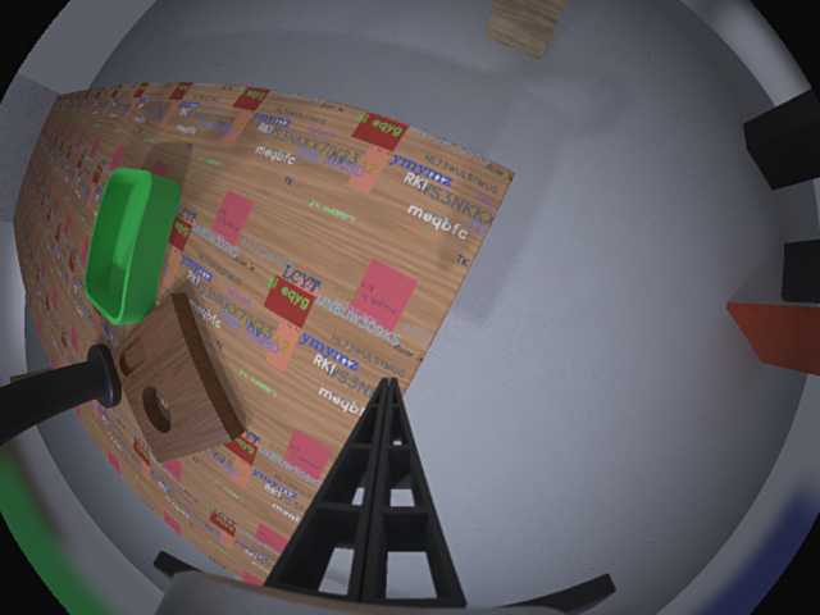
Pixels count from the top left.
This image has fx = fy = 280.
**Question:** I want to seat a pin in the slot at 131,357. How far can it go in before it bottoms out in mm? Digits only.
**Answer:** 9

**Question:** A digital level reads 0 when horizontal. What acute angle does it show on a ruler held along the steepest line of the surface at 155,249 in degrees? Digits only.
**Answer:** 90

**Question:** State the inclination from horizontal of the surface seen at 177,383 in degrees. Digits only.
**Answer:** 0

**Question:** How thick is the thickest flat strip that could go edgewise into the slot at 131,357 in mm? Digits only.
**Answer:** 27

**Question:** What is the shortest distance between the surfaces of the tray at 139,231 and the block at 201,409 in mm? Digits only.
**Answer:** 6

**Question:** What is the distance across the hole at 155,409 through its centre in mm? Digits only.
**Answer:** 53

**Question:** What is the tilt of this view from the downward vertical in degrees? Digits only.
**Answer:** 4

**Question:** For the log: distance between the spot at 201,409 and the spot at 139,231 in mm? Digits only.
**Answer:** 174

